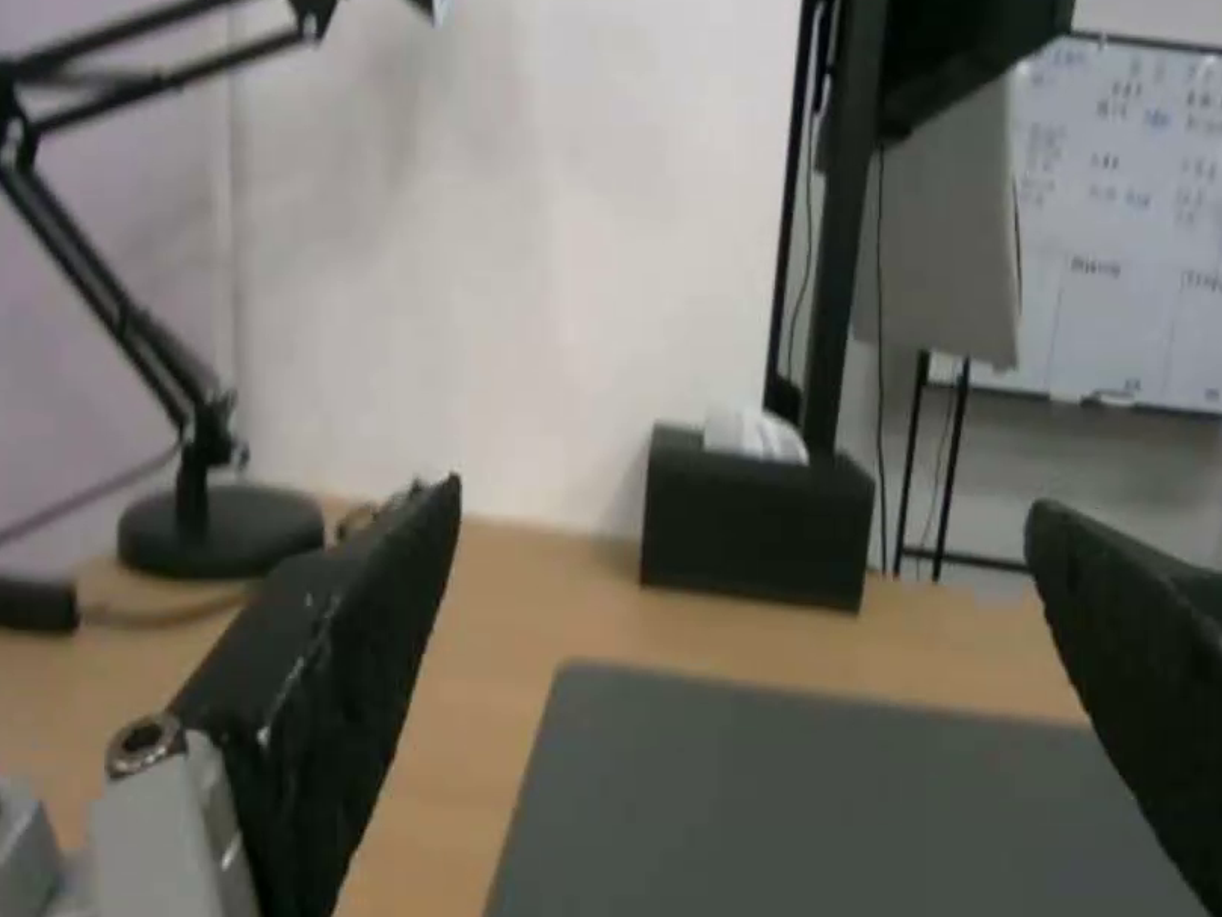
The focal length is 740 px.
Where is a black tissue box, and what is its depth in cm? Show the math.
Pixel: (742, 526)
Endpoints: (646, 503), (869, 532)
Size in the image = sqrt((869 - 646)^2 + (532 - 503)^2) = 225 px
Actual size ≈ 20.0 cm
Depth = focal length * actual size / size in the image = 740 * 20.0 / 225 = 65.8 cm
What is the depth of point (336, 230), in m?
0.718
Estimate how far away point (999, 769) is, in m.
0.469
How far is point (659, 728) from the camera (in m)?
0.457
